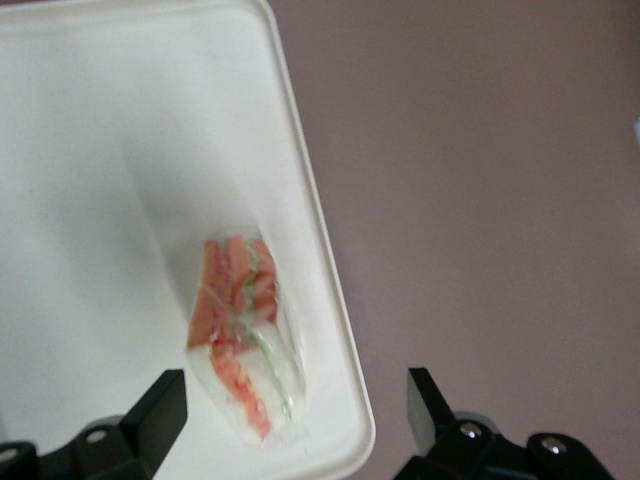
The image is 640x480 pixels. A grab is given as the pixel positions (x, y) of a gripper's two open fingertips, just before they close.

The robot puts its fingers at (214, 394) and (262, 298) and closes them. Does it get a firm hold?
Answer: No

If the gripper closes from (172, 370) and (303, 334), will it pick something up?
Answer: Yes

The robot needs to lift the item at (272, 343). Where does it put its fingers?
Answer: [[181, 372], [297, 333]]

